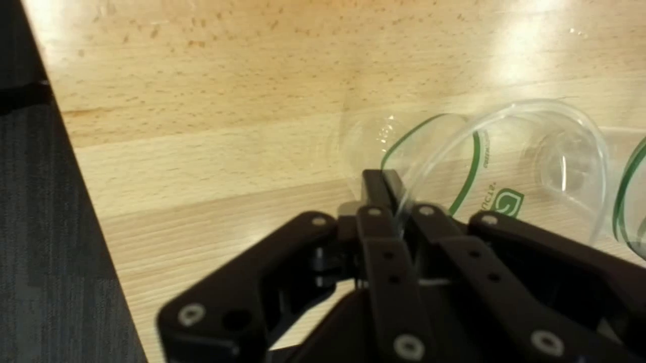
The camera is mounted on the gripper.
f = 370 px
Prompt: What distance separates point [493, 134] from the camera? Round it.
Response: Around 9 inches

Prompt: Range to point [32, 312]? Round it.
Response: Around 39 inches

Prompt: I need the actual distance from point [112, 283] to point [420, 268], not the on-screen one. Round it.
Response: Around 44 inches

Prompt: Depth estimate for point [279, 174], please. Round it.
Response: Around 9 inches

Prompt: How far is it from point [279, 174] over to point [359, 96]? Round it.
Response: Around 3 inches

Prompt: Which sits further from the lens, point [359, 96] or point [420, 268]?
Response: Point [359, 96]

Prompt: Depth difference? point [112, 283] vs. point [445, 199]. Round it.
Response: Around 30 inches

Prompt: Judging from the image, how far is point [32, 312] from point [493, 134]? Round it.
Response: Around 49 inches

